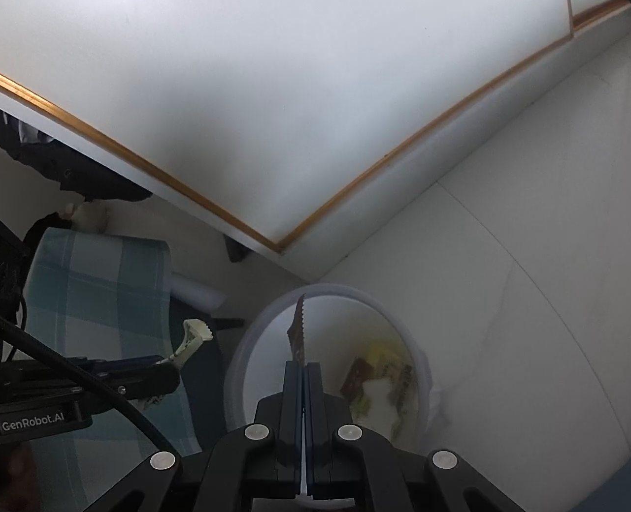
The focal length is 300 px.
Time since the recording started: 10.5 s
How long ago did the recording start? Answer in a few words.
10.5 seconds ago
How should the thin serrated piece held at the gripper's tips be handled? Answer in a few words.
Carefully, avoiding the jagged edge
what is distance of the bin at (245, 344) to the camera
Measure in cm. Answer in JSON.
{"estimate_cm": 26.3}
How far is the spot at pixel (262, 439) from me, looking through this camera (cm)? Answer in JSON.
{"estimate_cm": 6.9}
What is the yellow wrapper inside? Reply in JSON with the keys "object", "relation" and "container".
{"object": "yellow wrapper", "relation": "in", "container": "white bin"}
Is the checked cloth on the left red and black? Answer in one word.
No
